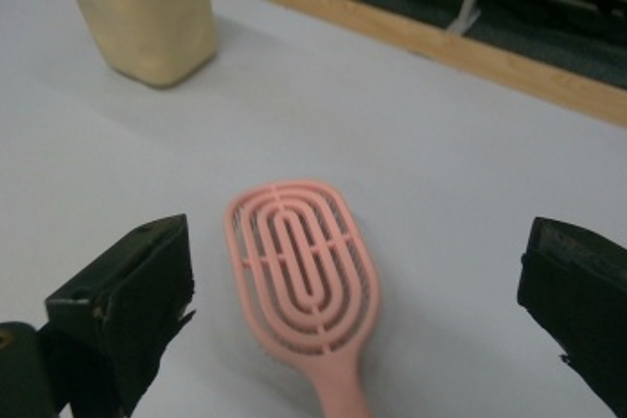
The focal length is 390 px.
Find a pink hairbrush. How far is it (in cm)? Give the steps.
Location: (300, 269)
Edge pixels: (248, 323), (380, 294)
Apparent span = √((380 - 248)² + (323 - 294)²) = 135 px
Physical span ≈ 6.8 cm
Depth = focal length × physical span / apparent span = 390 × 6.8 / 135 = 19.6 cm
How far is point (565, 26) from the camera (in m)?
1.63
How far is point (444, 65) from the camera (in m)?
0.38
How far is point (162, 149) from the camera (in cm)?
30.0
